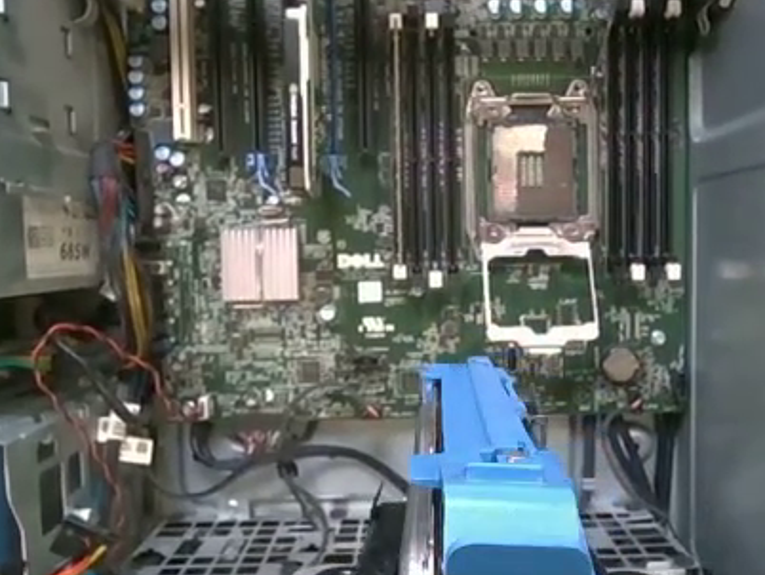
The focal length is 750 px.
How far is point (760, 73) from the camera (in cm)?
35.3
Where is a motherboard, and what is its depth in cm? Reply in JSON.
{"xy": [408, 128], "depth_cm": 43.1}
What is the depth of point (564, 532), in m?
0.094
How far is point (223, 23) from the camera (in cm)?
42.5
